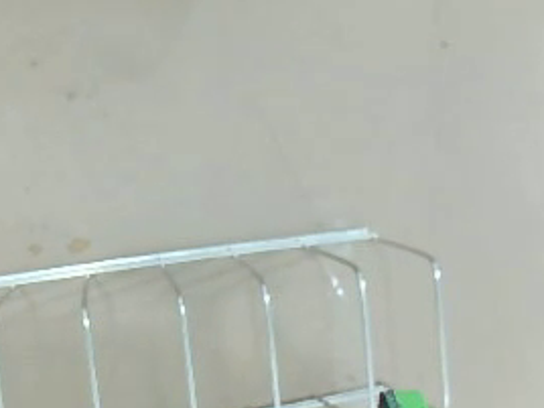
Camera distance of the spot at pixel x=476, y=254?
A. 19.7 cm
B. 9.5 cm
C. 41.2 cm
D. 4.5 cm
Answer:
C
What is the depth value of the spot at pixel x=437, y=187?
A. 41.1 cm
B. 316.3 cm
C. 160.2 cm
D. 81.1 cm
Answer:
A
Tell me the distance from the viewpoint to the spot at pixel x=266, y=378.
A. 19.2 cm
B. 38.8 cm
C. 9.5 cm
Answer:
B
How far from the camera would you say the spot at pixel x=400, y=39 is?
A. 81.4 cm
B. 41.4 cm
Answer:
B
